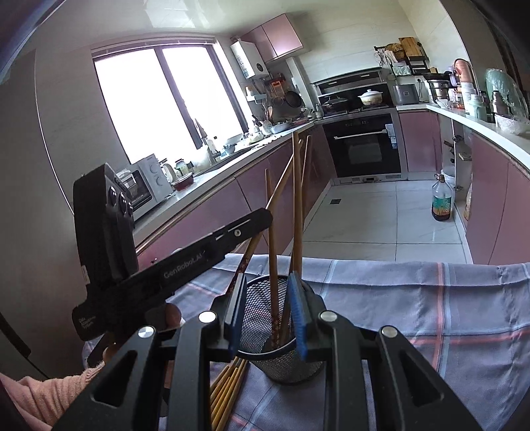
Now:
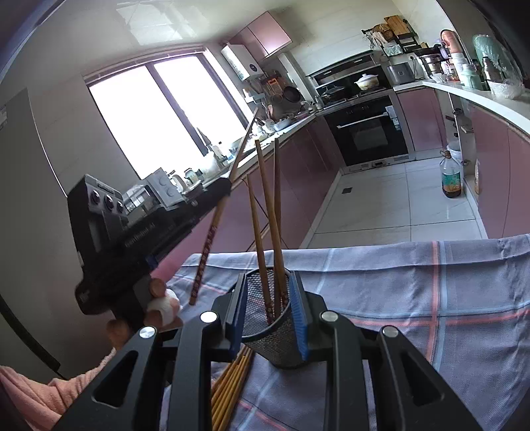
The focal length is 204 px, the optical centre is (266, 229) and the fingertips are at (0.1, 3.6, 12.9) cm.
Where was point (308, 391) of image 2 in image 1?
[310, 408]
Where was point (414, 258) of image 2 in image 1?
[420, 277]
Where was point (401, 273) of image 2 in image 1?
[408, 291]
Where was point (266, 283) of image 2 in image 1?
[275, 296]
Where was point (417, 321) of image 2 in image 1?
[423, 339]
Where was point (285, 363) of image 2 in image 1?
[286, 379]
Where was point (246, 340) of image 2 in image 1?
[246, 357]
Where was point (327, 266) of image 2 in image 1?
[330, 278]
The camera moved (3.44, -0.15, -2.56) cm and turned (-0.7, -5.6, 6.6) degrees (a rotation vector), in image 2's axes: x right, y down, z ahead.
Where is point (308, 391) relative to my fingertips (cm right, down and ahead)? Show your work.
Match in image 1: (310, 408)
Lens distortion: too large to triangulate
Estimated depth ≈ 16.4 cm
Right of the camera ≈ 4.5 cm
Down from the camera ≈ 17.3 cm
From the fingertips = (right, down, depth) - fingertips = (4.5, 17.3, 16.4) - (0.1, 3.6, 12.9) = (4.4, 13.7, 3.5) cm
Between the fingers? no
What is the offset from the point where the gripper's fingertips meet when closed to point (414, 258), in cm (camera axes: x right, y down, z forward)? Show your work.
Match in image 1: (420, 277)
Lens distortion: too large to triangulate
Estimated depth ≈ 20.9 cm
Right of the camera ≈ 19.0 cm
Down from the camera ≈ 3.6 cm
From the fingertips = (right, down, depth) - fingertips = (19.0, 3.6, 20.9) - (0.1, 3.6, 12.9) = (18.9, 0.0, 8.0) cm
Between the fingers? no
